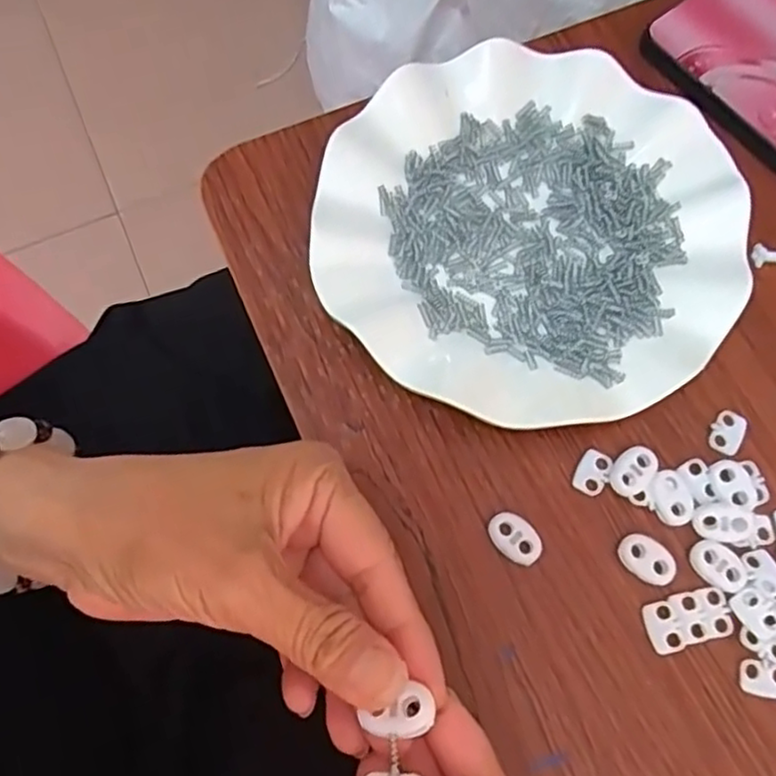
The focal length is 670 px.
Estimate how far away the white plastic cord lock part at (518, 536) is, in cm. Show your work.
Opposite edges: (493, 516), (537, 560)
Actual size: about 2.5 cm
Size in the image = sqrt((537 - 493)^2 + (560 - 516)^2) = 62 px
Depth = focal length * actual size / size in the image = 670 * 2.5 / 62 = 27.0 cm
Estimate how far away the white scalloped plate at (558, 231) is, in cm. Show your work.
Opposite edges: (309, 231), (749, 231)
Actual size: about 19.9 cm
Size in the image = 749 - 309 = 440 px
Depth = focal length * actual size / size in the image = 670 * 19.9 / 440 = 30.3 cm
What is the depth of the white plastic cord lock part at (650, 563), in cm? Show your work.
Opposite edges: (620, 541), (673, 580)
Actual size: about 2.6 cm
Size in the image = sqrt((673 - 620)^2 + (580 - 541)^2) = 66 px
Depth = focal length * actual size / size in the image = 670 * 2.6 / 66 = 26.4 cm
